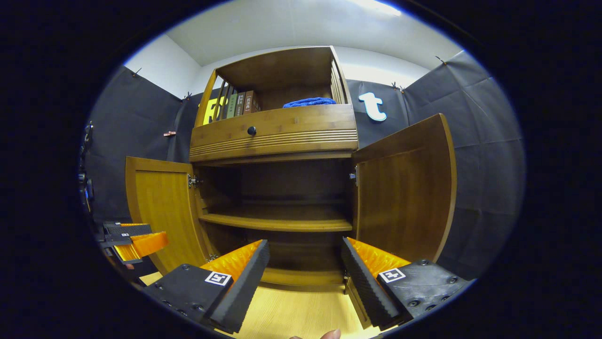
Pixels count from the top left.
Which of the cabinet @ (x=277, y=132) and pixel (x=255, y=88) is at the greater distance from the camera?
pixel (x=255, y=88)
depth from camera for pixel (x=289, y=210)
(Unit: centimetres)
59.0cm
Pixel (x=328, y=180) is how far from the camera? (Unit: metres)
0.746m
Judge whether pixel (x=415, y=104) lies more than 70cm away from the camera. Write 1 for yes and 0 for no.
1
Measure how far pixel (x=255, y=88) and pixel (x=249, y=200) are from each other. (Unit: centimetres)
71.8cm
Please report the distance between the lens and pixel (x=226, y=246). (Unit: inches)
22.2in
